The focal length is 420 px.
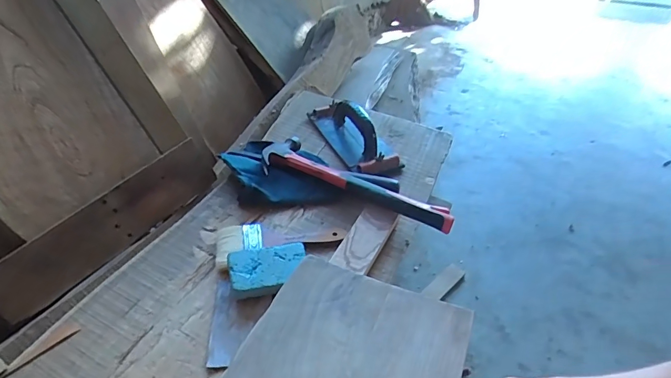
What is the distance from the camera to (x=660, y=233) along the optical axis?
1.049 m

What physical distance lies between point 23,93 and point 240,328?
17.04 inches

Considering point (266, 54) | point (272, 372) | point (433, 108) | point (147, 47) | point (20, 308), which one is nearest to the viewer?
point (272, 372)

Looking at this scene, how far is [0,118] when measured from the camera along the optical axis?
542 mm

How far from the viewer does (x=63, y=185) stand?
0.592m

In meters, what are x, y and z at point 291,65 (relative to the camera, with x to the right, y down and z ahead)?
(-0.109, -0.308, 1.038)

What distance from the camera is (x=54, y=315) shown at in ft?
1.752

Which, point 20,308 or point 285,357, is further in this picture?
point 20,308

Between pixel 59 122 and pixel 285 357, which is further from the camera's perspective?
pixel 59 122

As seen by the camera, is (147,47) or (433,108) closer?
(147,47)

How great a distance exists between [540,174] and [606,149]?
28.5 centimetres

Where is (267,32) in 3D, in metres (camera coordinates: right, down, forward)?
(-0.167, -0.384, 1.025)

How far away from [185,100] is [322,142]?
29.7 cm

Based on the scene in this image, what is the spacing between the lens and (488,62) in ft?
6.061

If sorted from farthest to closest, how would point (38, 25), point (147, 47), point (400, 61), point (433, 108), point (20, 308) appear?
point (433, 108), point (400, 61), point (147, 47), point (38, 25), point (20, 308)

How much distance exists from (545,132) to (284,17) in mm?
957

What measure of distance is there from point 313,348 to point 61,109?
1.640 ft

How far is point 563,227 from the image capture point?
1.096 metres

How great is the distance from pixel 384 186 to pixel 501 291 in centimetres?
48.0

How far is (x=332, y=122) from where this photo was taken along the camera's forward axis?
2.724ft

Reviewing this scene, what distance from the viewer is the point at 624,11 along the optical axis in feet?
6.548

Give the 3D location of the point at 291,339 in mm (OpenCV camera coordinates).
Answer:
(-43, 146, 405)

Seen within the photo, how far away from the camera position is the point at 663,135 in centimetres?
141.4
